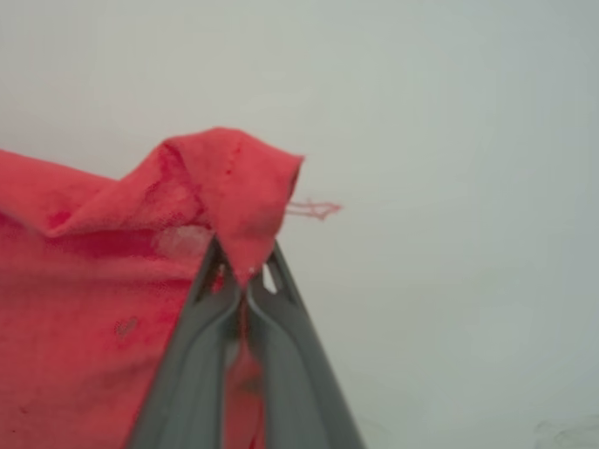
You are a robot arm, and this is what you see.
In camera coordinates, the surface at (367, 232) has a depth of 33 cm.
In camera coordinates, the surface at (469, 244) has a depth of 34 cm.
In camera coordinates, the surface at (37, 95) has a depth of 27 cm.
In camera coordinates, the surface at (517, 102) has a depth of 30 cm.
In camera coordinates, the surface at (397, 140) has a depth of 30 cm.
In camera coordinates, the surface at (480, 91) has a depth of 29 cm.
